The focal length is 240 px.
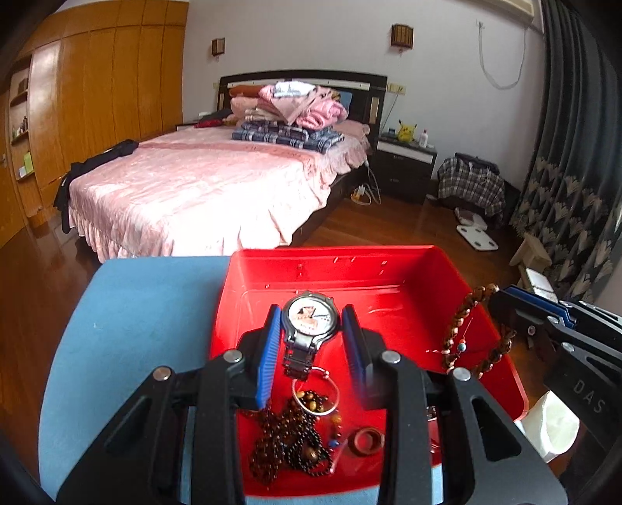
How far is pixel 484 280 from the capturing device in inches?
43.43

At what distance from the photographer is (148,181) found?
690 mm

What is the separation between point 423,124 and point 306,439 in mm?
2306

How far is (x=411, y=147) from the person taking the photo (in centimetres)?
158.0

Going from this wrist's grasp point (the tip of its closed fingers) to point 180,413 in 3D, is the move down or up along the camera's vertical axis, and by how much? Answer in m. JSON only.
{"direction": "down", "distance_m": 0.017}

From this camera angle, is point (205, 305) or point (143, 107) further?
point (143, 107)

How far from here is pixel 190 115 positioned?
2646mm

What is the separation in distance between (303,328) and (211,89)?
3.336 m

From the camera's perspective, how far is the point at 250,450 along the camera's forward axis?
0.459 ft

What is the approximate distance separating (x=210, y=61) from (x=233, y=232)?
297.7 cm

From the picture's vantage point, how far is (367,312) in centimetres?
27.1

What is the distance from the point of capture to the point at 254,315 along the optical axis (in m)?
0.261

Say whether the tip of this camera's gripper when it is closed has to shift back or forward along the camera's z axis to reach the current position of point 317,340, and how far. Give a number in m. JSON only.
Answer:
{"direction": "back", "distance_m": 0.027}

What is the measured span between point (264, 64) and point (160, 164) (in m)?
1.974

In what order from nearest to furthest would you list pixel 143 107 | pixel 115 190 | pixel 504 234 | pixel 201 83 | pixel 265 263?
pixel 265 263 < pixel 115 190 < pixel 504 234 < pixel 143 107 < pixel 201 83

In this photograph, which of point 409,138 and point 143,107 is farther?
point 143,107

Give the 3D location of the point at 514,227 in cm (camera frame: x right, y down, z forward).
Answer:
(174.8, -24.3, 150.5)

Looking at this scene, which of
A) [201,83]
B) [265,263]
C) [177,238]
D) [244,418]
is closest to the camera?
[244,418]

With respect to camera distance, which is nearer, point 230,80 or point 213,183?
point 213,183

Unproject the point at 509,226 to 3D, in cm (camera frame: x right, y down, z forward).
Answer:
(176.7, -25.6, 159.5)

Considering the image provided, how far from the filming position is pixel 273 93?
1036 millimetres

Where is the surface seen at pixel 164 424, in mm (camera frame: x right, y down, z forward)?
(-40, 46, 43)

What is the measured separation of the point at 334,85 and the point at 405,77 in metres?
0.663

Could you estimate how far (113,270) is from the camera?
287 millimetres

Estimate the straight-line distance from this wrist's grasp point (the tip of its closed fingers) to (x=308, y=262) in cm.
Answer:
13.9

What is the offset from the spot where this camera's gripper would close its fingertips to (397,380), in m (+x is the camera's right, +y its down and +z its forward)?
(0.026, 0.003, -0.068)

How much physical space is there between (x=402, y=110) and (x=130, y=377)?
2.353m
